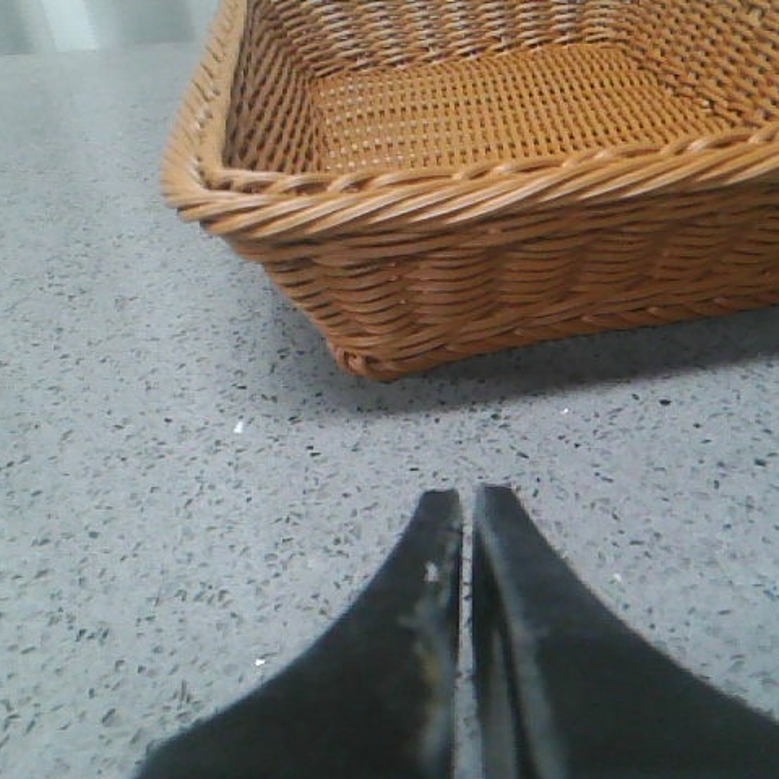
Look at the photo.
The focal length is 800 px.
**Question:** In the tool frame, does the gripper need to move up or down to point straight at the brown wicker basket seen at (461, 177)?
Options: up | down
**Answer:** up

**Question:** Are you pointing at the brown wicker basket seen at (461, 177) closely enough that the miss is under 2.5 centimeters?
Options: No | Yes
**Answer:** No

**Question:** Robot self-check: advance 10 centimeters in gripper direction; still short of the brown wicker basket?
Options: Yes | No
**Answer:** No

